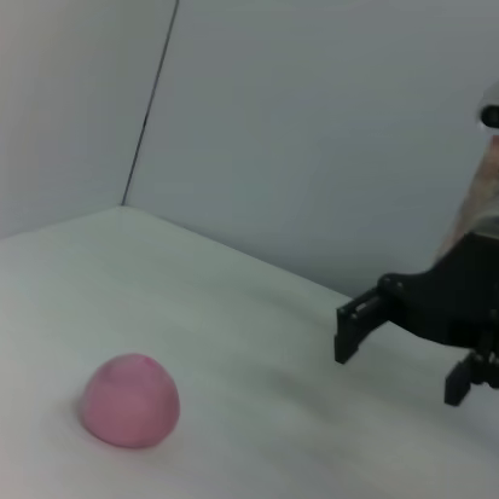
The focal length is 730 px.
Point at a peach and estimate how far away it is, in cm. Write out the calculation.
Pixel: (127, 400)
Endpoints: (91, 376), (172, 430)
Apparent span = sqrt((172 - 91)^2 + (430 - 376)^2) = 97 px
Actual span ≈ 6.2 cm
Depth = focal length * actual span / apparent span = 730 * 6.2 / 97 = 46.7 cm
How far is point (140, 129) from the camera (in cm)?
90.4
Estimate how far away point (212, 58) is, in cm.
86.9
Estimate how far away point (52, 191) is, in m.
0.767
